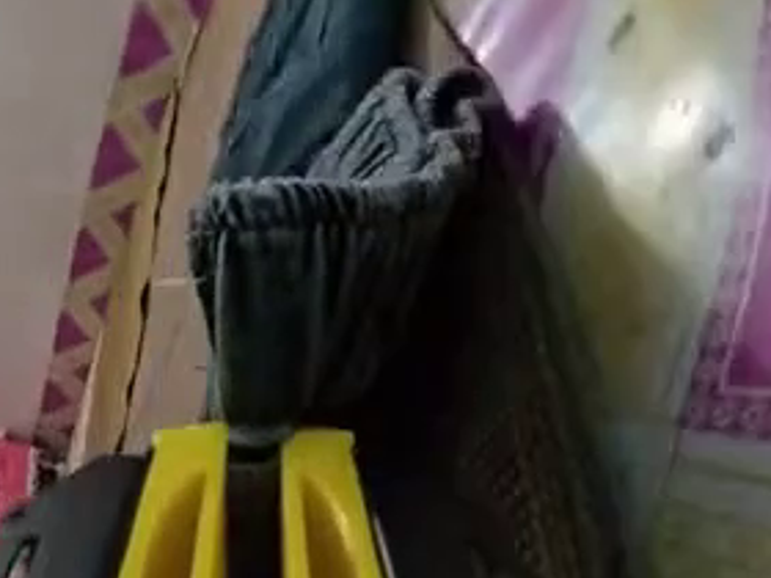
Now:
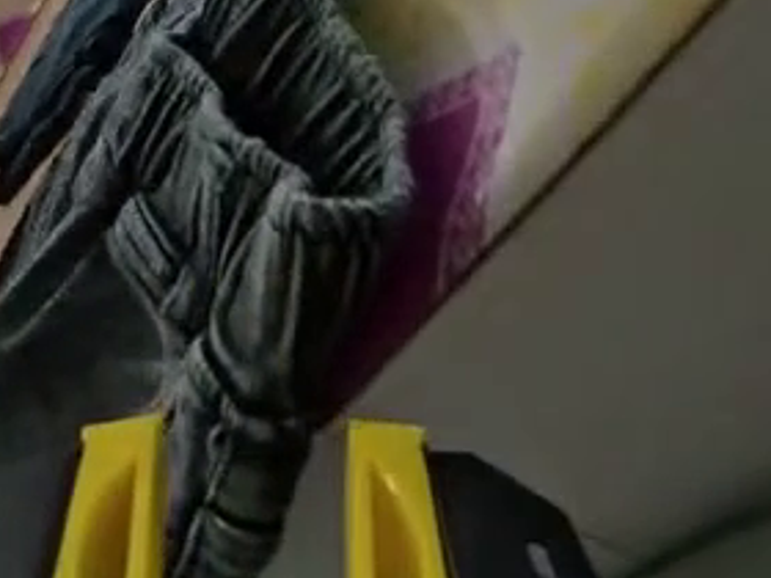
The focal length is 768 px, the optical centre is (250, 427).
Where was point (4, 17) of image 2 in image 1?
out of view
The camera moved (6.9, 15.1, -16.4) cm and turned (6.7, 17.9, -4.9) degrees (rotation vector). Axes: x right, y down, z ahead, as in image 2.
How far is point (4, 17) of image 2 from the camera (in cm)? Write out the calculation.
In image 1: out of view, so can't triangulate
Depth: about 202.8 cm
